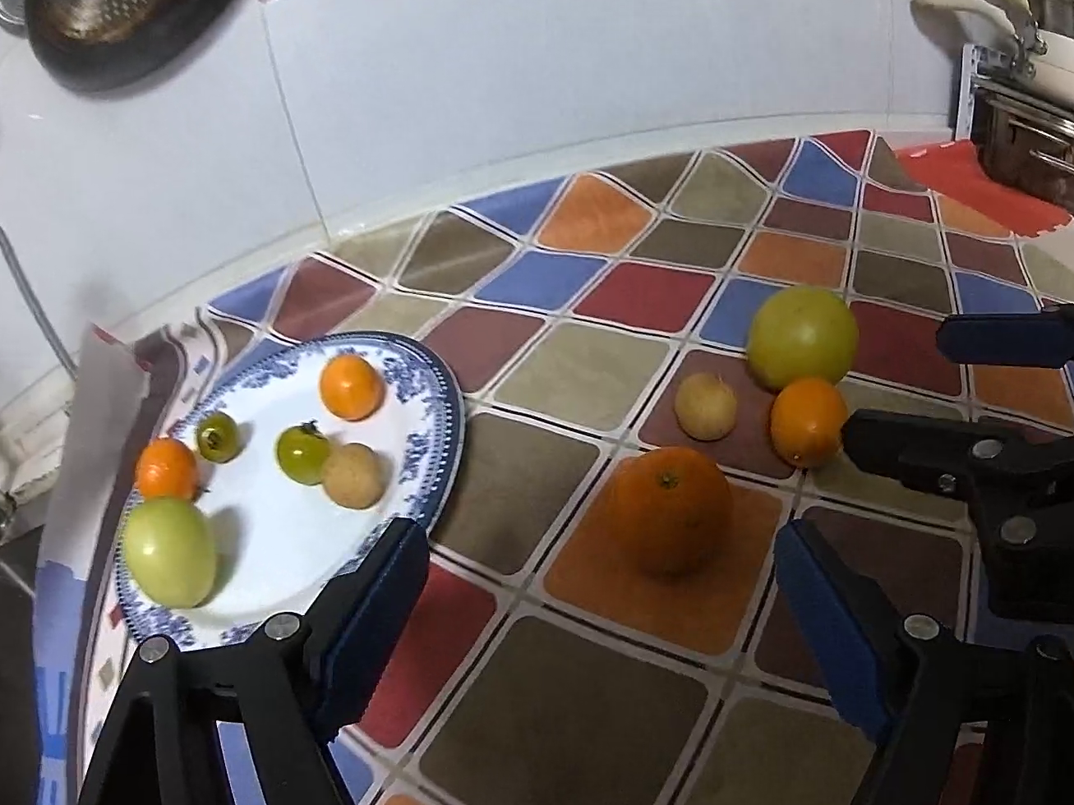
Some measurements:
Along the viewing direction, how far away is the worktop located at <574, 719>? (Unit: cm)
12.8 centimeters or so.

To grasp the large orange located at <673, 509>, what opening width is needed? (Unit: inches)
The large orange located at <673, 509>: about 1.5 inches.

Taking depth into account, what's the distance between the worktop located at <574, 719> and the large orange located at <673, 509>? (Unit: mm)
About 72 millimeters apart.

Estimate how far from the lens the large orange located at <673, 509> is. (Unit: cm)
I'd estimate 14.8 centimeters.

